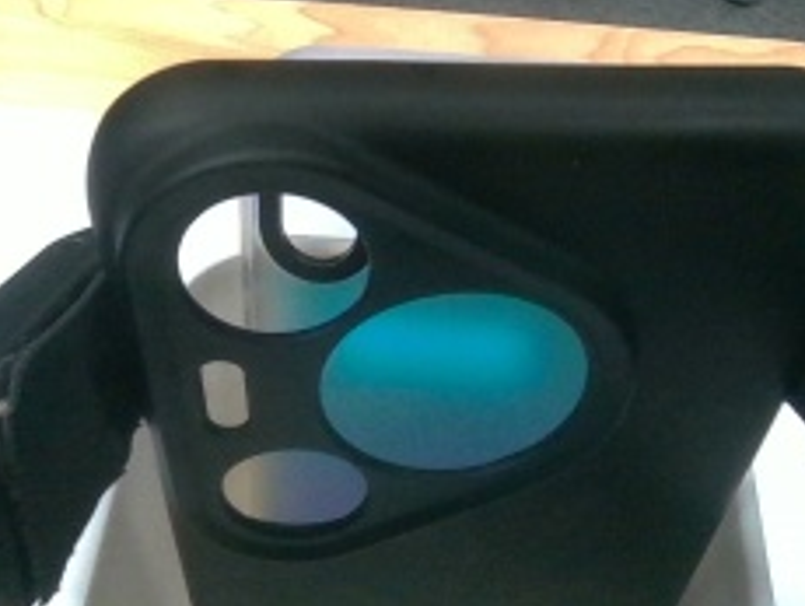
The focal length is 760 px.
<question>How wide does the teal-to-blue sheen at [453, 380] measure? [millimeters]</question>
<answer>about 28mm</answer>
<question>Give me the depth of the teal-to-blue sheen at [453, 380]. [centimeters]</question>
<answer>about 8.2cm</answer>
